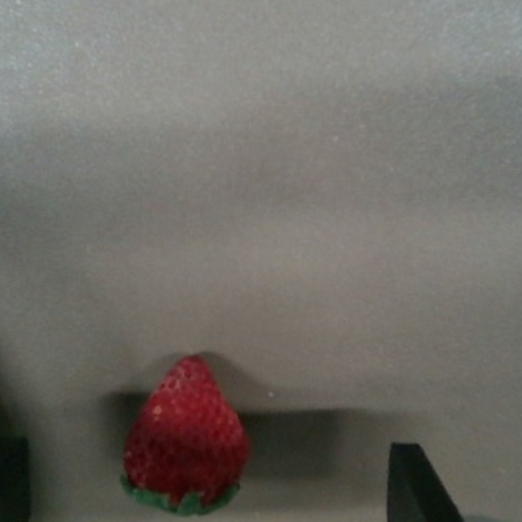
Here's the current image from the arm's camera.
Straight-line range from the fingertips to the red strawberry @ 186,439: 1.0 inches.
